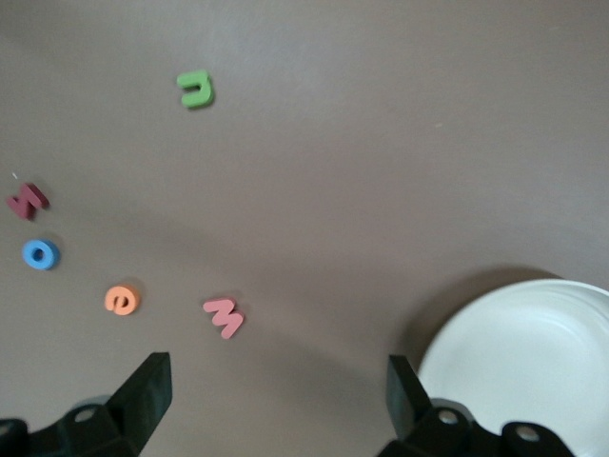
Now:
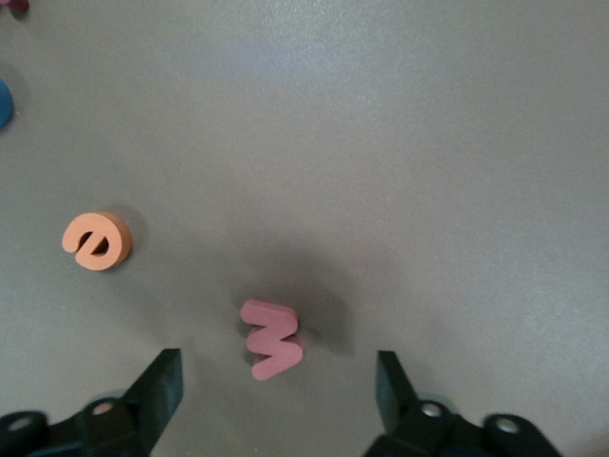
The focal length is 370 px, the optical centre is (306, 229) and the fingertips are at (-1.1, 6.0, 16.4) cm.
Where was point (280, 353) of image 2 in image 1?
[231, 321]
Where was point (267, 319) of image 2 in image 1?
[218, 306]
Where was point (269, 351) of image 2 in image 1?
[225, 322]
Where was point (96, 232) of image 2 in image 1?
[120, 295]
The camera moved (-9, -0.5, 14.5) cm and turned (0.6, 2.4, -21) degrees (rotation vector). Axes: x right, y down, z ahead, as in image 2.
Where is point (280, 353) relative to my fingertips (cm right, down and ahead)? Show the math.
Match in image 1: (231, 321)
Lens distortion: small
Without the rotation = (231, 321) rotated by (-0.6, -2.4, 21) degrees = (186, 290)
Disparity in x = 186 - 280 = -94 px
Pixels from centre = 186 - 306 = -120 px
Depth = (focal length × move right - pixels from centre × move ahead) / disparity = (370 × (-9) - (-120) × 14.5) / (-94) = (-3330 - (-1740)) / (-94) = -1590 / (-94) = 16.9 cm
Right of the camera = (x - centre x) × depth / focal length = (280 - 306) × 16.9 / 370 = -1.2 cm
Down from the camera = (y - centre y) × depth / focal length = (353 - 229) × 16.9 / 370 = 5.7 cm
From the fingertips = (right, down, depth) - fingertips = (-1.2, 5.7, 16.9) - (-1.1, 6.0, 16.4) = (-0.1, -0.3, 0.5) cm
Between the fingers? maybe
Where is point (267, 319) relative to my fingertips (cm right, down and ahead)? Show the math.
Match in image 1: (218, 306)
Lens distortion: small
Without the rotation = (218, 306) rotated by (-0.6, -2.4, 21) degrees = (179, 271)
Disparity in x = 179 - 267 = -88 px
Pixels from centre = 179 - 306 = -127 px
Depth = (focal length × move right - pixels from centre × move ahead) / disparity = (370 × (-9) - (-127) × 14.5) / (-88) = (-3330 - (-1841.5)) / (-88) = -1488.5 / (-88) = 16.9 cm
Right of the camera = (x - centre x) × depth / focal length = (267 - 306) × 16.9 / 370 = -1.8 cm
Down from the camera = (y - centre y) × depth / focal length = (319 - 229) × 16.9 / 370 = 4.1 cm
From the fingertips = (right, down, depth) - fingertips = (-1.8, 4.1, 16.9) - (-1.1, 6.0, 16.4) = (-0.7, -1.9, 0.5) cm
Between the fingers? no
